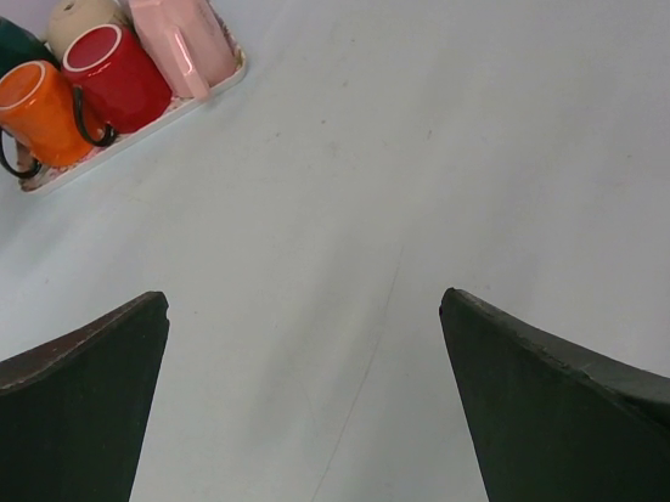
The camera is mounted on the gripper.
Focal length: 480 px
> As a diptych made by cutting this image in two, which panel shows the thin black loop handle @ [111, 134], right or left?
Left.
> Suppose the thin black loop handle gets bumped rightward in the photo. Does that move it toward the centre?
Yes.
